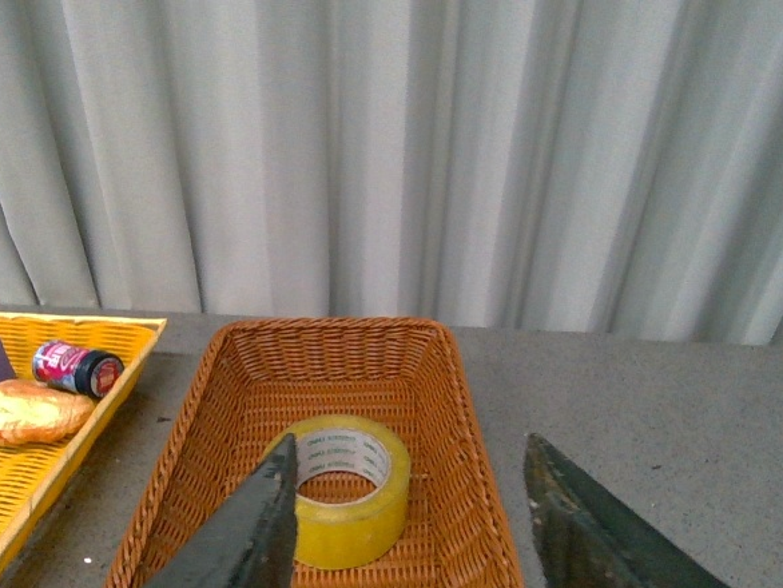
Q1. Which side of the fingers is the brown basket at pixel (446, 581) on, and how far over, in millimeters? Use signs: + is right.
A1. 52

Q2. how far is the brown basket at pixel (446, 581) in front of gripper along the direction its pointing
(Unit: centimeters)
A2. 15

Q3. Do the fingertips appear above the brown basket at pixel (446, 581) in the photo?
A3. yes

